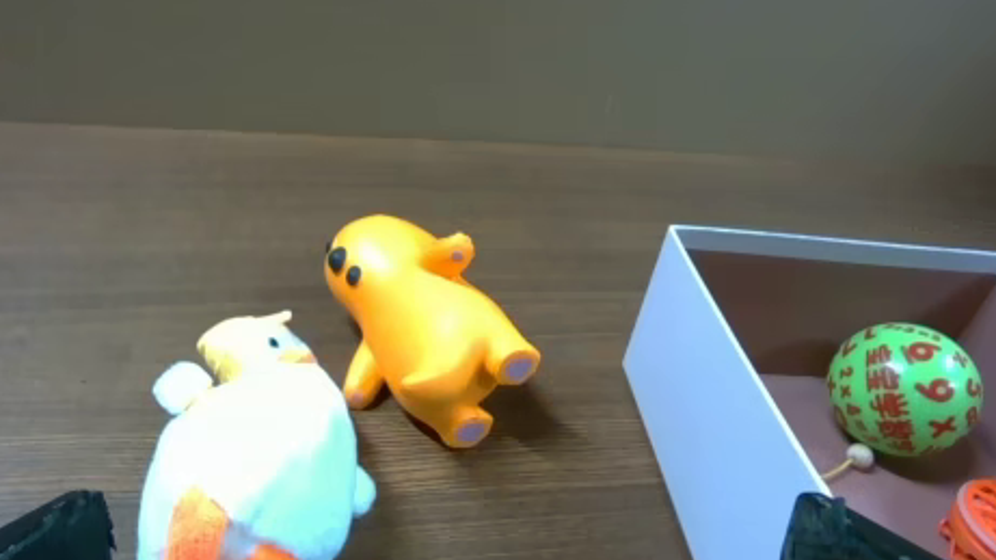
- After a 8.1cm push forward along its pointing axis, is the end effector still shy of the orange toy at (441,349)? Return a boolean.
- True
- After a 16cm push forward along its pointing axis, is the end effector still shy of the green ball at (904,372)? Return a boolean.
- True
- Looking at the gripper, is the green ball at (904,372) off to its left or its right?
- Right.
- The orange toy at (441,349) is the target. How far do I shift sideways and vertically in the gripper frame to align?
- Left: 0.4cm, then down: 9.0cm.
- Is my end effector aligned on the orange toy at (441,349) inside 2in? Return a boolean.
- False
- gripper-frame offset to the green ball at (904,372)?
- Right: 21.1cm, then down: 11.0cm, then forward: 20.2cm.
